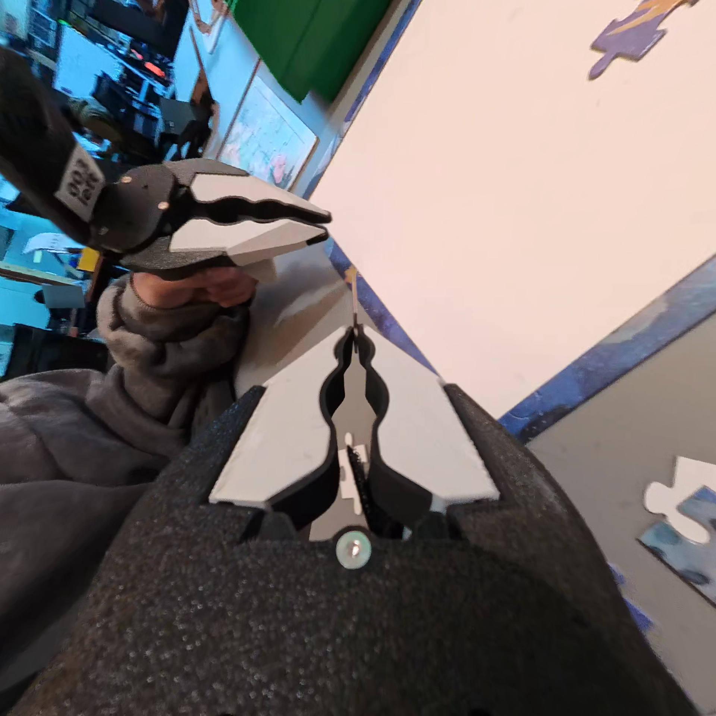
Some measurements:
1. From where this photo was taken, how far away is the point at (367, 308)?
approximately 8.6 inches
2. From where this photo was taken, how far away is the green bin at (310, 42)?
approximately 10.1 inches
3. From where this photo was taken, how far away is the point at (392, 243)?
approximately 8.3 inches
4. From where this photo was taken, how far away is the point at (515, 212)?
approximately 6.1 inches
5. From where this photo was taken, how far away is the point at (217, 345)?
approximately 12.9 inches
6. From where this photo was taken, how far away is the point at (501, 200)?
approximately 6.3 inches
